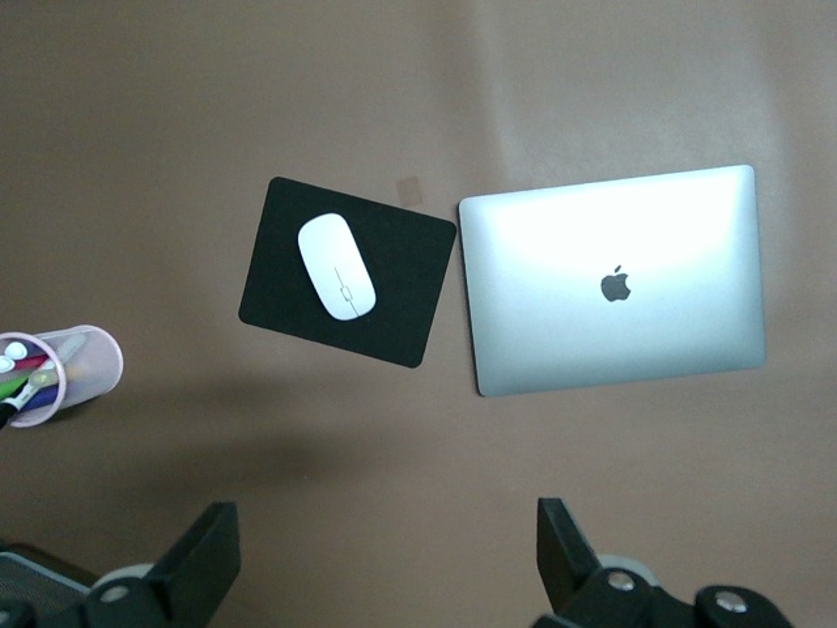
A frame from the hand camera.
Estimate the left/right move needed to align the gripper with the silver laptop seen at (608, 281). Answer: Right by 202 millimetres.
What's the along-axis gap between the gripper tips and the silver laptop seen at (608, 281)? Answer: Around 367 millimetres.
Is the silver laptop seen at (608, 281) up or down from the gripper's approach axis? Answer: Up.
